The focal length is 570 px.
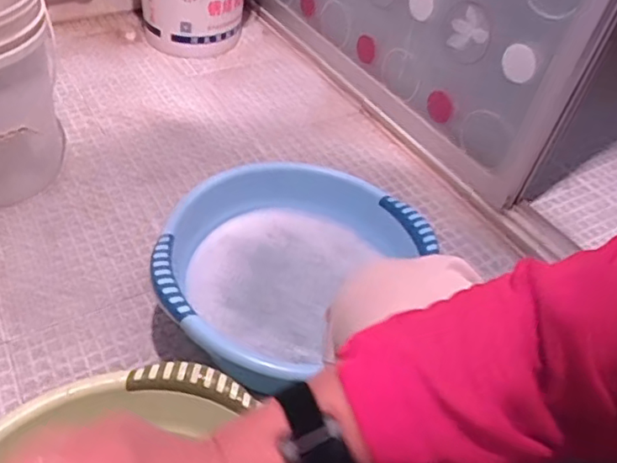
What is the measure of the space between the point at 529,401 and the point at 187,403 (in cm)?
41.8

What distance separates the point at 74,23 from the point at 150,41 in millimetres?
236

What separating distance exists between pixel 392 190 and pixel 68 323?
0.683 metres

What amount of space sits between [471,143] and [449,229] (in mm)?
174

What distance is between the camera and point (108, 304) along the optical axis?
3.003ft

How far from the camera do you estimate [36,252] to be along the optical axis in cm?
95.9

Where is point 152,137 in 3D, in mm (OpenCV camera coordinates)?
(-339, -204, 1212)

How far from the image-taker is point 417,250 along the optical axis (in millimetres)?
914

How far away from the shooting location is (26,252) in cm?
95.4

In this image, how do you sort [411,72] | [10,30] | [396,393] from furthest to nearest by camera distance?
[411,72], [10,30], [396,393]

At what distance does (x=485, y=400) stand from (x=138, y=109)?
1116mm

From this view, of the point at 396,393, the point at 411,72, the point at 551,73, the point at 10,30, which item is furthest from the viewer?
the point at 411,72

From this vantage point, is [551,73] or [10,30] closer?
[10,30]

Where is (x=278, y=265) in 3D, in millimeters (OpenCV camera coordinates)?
(-49, 54, 923)

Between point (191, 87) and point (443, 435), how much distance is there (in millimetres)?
1175

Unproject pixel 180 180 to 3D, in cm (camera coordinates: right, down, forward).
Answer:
(-26.0, -10.3, 113.8)

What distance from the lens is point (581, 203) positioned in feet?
4.030

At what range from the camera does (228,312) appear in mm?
853

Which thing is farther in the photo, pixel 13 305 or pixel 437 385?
pixel 13 305

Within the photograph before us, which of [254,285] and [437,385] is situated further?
[254,285]

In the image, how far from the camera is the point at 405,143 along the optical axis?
1.277 metres

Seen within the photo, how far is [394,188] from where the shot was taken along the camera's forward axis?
121.3cm

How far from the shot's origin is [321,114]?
4.323 feet
